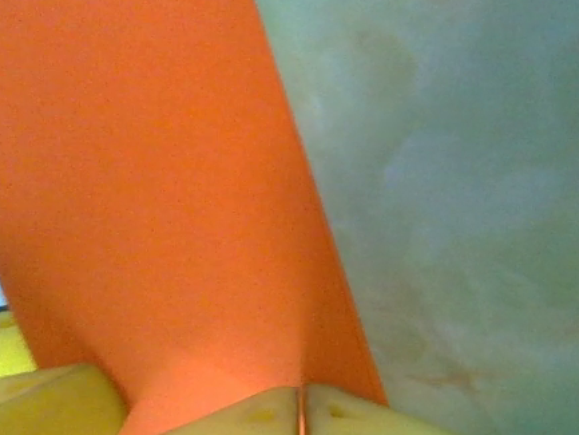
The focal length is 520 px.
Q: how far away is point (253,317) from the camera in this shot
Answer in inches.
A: Its depth is about 3.6in.
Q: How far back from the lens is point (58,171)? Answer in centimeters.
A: I'd estimate 10.0cm.
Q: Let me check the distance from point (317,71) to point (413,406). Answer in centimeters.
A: 4.9cm or so.
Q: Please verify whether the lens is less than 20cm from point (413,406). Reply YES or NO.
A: YES
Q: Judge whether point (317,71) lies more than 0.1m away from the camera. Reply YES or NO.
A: NO
